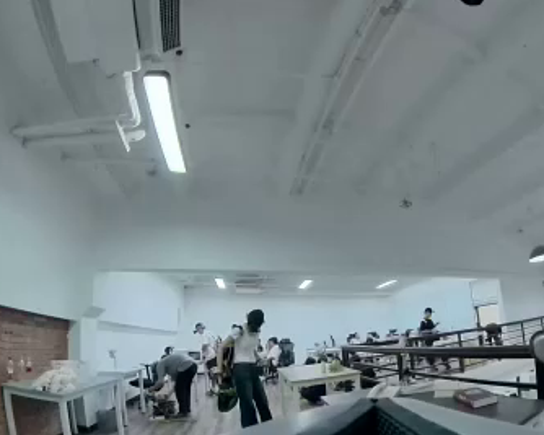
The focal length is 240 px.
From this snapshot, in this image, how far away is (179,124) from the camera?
117.29 inches

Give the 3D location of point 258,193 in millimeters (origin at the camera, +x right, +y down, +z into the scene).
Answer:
(-219, -384, 4126)

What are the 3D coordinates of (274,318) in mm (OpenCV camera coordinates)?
(-41, 2493, 5976)

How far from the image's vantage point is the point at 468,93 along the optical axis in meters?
2.195

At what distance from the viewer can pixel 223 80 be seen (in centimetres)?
249.4

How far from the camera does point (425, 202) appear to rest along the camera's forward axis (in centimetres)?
422.4

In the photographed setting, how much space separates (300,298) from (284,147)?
3946 millimetres

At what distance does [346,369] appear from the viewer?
2.531 meters

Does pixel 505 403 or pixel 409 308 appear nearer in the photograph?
pixel 505 403

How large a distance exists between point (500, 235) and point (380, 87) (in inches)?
209.45

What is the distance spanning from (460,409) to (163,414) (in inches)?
171.81

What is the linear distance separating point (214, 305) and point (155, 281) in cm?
157.4

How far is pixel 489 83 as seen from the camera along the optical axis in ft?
6.514

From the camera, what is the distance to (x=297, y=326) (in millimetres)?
5681

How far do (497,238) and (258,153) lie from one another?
19.304 ft

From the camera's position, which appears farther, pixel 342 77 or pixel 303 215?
pixel 303 215

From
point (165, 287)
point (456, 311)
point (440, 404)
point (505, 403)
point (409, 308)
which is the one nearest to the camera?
point (505, 403)

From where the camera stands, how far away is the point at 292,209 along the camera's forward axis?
160.50 inches

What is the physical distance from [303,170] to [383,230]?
5.981 feet

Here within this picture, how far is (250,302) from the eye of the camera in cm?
635.0

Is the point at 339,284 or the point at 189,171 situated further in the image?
the point at 339,284

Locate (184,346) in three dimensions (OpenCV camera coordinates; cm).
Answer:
(-243.1, 312.6, 605.0)

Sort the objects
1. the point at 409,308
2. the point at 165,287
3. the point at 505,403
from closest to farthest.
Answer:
1. the point at 505,403
2. the point at 409,308
3. the point at 165,287
